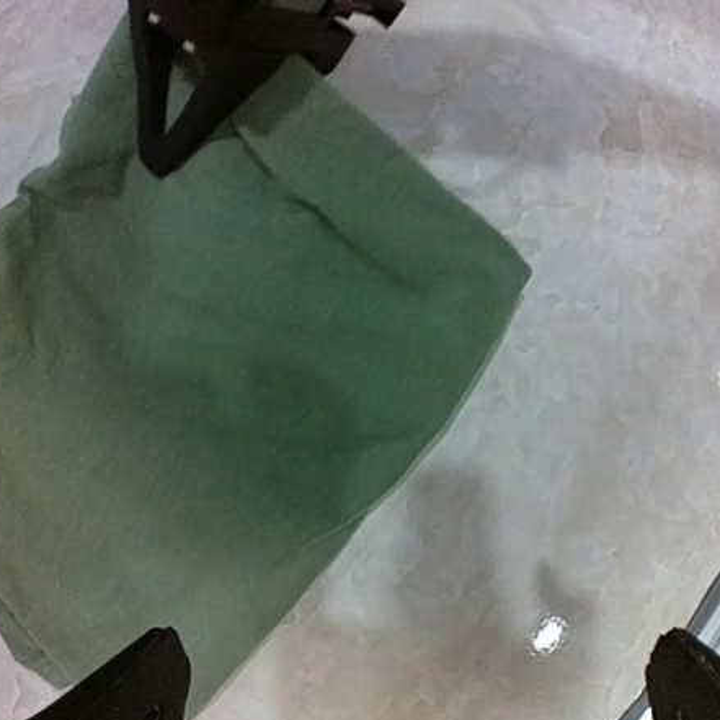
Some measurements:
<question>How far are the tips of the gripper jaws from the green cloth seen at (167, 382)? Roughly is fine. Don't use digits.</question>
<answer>one hundred ninety-one millimetres</answer>
